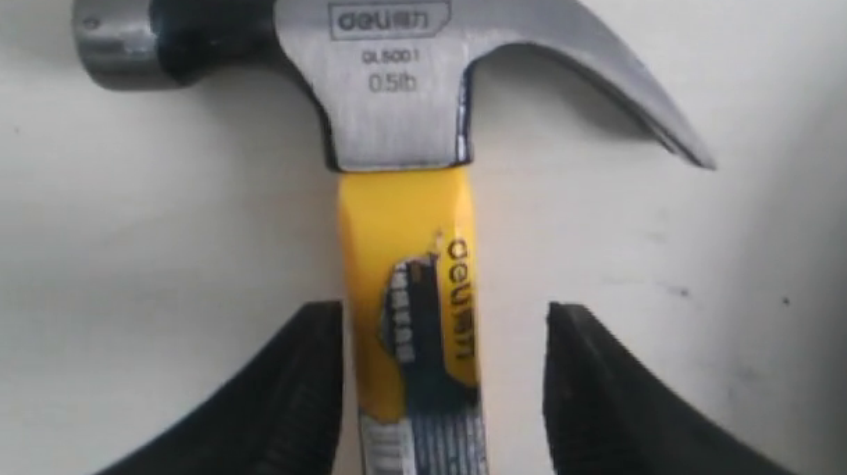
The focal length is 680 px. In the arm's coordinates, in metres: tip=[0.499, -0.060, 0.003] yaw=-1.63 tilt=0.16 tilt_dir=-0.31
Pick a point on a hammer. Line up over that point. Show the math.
Hammer: pixel (381, 31)
Where the gripper would land: (452, 352)
Error right in the picture ≈ -0.011 m
Error up in the picture ≈ 0.055 m
Picture right, in the arm's axes = (cos(yaw), sin(yaw)) = (cos(-1.63), sin(-1.63)) = (-0.059, -0.998)
Picture up, in the arm's axes = (-sin(yaw), cos(yaw)) = (0.998, -0.059)
Move = error right · picture right + error up · picture up = -0.011 · (-0.059, -0.998) + 0.055 · (0.998, -0.059) = (0.056, 0.008) m
New position = tip + move = (0.499, -0.060) + (0.056, 0.008) = (0.555, -0.052) m
Length of the move = √(0.056² + 0.008²) = 0.057 m
Lined up to begin with (within 0.02 m)? 0.057 ≥ 0.02, so no
